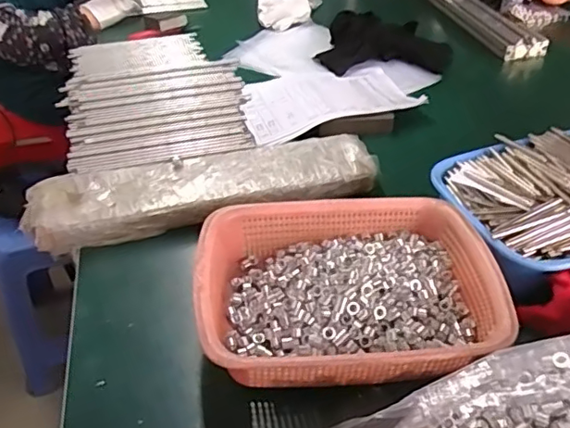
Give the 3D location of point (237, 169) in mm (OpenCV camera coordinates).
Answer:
(-63, -58, 733)

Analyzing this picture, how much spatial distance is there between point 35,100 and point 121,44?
0.357m

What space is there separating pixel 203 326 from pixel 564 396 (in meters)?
0.293

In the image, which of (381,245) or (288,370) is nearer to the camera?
(288,370)

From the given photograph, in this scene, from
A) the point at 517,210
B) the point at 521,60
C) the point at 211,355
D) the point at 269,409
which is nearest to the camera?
the point at 211,355

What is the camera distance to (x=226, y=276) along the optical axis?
1.945ft

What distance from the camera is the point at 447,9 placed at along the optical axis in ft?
4.100

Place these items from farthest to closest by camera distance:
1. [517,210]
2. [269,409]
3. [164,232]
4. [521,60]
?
[521,60] > [164,232] > [517,210] > [269,409]

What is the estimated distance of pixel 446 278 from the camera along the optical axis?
589 mm

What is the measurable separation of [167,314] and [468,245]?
0.329 meters

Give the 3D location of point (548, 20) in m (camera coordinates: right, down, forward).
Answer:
(0.572, -0.419, 1.204)

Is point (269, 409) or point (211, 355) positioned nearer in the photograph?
point (211, 355)

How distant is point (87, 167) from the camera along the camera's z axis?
0.719 m

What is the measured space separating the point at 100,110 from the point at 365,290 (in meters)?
0.467

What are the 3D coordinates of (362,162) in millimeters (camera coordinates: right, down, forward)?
(104, -69, 744)

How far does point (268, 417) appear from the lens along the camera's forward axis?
0.509 metres

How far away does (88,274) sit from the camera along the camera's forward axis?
64.2 centimetres

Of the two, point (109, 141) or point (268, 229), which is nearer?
point (268, 229)

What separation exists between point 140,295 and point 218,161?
0.220 metres

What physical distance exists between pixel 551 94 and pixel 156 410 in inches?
44.98

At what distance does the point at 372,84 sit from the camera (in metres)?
0.988

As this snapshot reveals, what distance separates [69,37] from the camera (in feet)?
3.647

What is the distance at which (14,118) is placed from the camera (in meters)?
1.324
